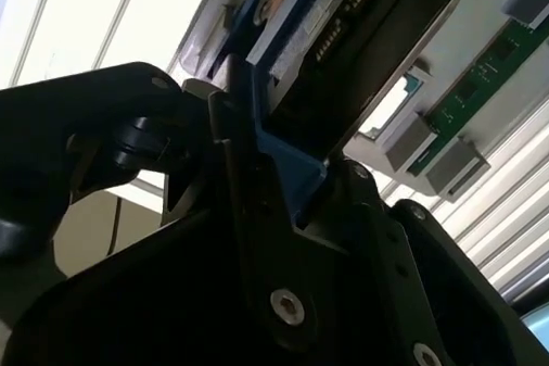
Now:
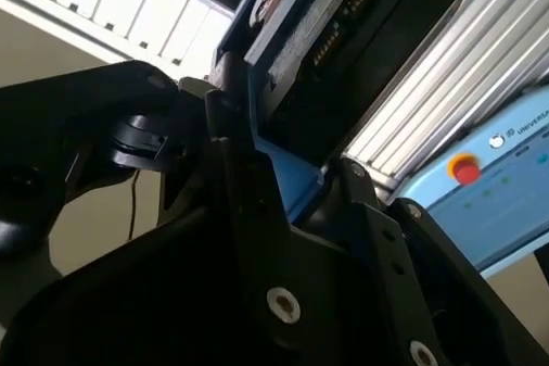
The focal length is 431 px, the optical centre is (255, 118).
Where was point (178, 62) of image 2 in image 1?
hidden
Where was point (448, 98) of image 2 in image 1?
out of view
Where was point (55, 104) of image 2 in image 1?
on the gripper
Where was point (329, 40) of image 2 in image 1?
moved
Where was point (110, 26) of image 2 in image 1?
hidden
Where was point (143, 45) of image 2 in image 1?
hidden
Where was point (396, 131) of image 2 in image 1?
[494, 254]
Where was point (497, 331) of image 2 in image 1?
on the gripper
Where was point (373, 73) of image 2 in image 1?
moved
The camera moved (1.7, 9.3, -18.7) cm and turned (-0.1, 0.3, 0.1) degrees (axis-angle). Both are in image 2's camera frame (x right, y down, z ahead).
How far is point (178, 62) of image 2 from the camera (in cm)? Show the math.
Match in image 1: hidden, so can't triangulate
Depth ≈ 48.0 cm
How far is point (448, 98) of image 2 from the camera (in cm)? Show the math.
Match in image 1: out of view, so can't triangulate
Depth ≈ 51.4 cm
